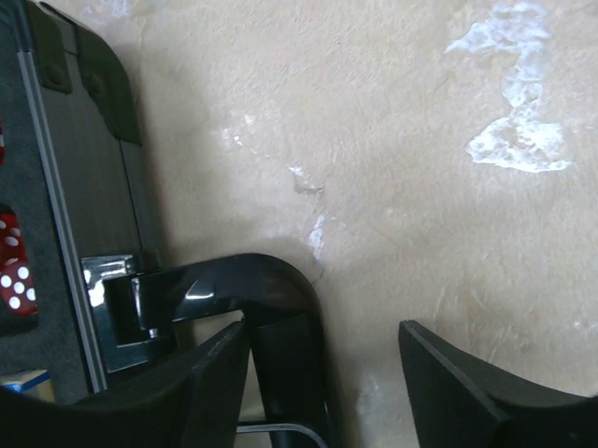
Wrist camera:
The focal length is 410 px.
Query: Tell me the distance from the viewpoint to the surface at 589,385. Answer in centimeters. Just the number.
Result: 13.3
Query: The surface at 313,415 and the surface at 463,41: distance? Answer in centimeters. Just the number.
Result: 13.9
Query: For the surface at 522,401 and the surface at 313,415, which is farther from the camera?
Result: surface at 313,415
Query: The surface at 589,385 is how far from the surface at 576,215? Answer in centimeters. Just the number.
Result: 6.1
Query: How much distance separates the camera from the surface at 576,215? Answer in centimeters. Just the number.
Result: 13.1
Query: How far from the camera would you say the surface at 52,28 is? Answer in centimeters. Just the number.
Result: 13.5
